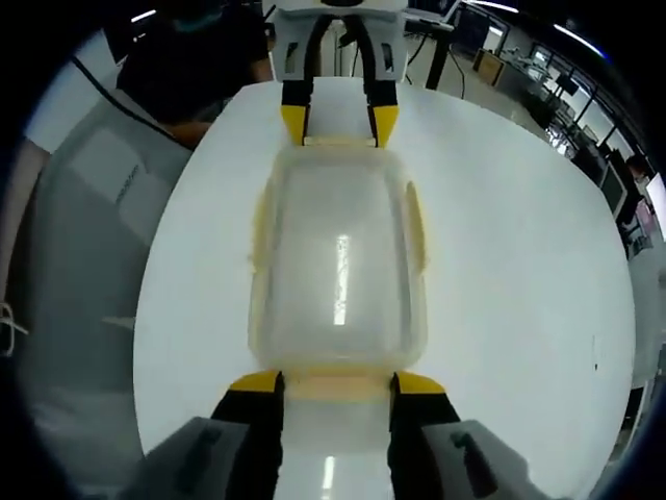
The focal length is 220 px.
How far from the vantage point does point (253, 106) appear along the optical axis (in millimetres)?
242

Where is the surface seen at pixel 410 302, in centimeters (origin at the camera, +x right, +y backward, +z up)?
(4.7, -13.1, -2.3)

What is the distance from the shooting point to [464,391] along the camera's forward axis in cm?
12.8

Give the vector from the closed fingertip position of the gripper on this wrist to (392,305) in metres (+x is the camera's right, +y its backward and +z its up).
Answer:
(0.024, -0.002, 0.031)

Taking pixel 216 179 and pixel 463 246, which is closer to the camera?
pixel 463 246

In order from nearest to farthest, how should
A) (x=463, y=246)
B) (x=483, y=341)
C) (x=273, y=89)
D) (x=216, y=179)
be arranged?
(x=483, y=341) < (x=463, y=246) < (x=216, y=179) < (x=273, y=89)

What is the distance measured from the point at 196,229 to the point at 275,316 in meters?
0.121

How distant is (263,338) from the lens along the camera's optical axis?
122 millimetres

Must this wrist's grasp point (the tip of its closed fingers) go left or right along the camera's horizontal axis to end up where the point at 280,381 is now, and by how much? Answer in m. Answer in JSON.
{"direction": "left", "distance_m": 0.037}

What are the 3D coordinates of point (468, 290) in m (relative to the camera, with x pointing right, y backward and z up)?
(0.109, -0.155, -0.020)

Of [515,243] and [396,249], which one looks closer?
[396,249]

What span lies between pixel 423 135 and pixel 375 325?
0.233m

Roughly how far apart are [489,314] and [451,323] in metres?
0.042

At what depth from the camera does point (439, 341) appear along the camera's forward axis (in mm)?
142

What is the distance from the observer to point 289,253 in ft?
0.454

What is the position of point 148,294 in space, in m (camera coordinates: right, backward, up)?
(-0.176, -0.149, -0.026)

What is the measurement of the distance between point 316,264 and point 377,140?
12.2 cm

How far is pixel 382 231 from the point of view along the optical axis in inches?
5.71

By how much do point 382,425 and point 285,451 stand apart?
0.073m

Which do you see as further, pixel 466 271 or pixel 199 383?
pixel 466 271

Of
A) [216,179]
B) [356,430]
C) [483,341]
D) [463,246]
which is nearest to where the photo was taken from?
[356,430]

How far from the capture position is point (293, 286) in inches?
5.16

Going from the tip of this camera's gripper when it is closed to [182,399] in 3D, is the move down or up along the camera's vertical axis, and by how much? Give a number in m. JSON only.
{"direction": "down", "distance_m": 0.053}

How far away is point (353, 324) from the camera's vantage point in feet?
0.408

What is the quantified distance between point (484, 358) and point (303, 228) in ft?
0.571

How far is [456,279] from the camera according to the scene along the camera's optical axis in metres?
0.158

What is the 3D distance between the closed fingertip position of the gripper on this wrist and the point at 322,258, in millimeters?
64
